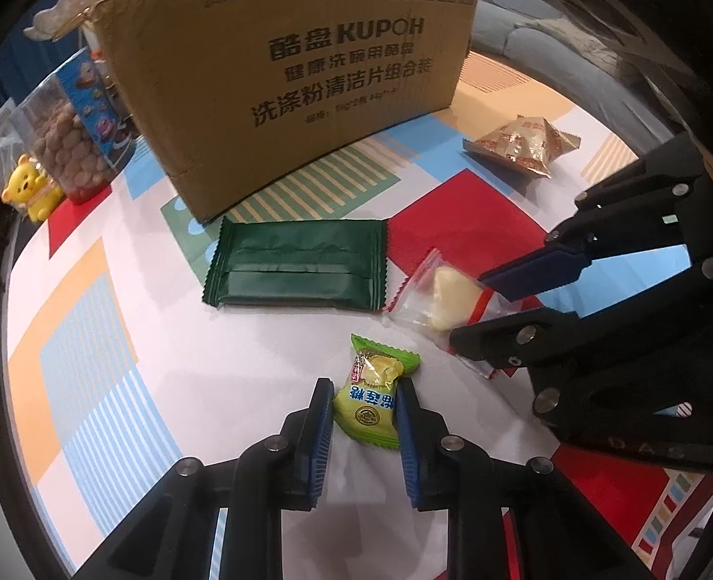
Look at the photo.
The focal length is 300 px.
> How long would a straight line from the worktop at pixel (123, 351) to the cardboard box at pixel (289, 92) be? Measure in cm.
About 17.2 cm, straight-line.
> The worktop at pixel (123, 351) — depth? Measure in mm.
Roughly 135 mm from the viewpoint.
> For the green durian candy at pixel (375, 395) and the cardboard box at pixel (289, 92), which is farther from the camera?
the cardboard box
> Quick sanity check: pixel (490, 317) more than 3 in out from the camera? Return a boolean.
True
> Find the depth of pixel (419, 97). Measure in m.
Looks like 0.196 m.
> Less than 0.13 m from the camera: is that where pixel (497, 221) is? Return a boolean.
False
